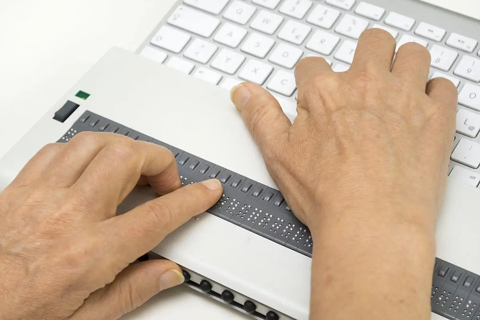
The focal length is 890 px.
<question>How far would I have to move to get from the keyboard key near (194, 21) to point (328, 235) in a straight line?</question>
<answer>about 19.2 centimeters</answer>
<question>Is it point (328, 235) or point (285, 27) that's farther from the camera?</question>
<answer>point (285, 27)</answer>
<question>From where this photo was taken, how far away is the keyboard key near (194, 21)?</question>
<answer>about 53.1 centimeters</answer>
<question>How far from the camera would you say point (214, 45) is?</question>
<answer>about 51.9 centimeters</answer>
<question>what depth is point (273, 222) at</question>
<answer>about 42.5 centimeters</answer>
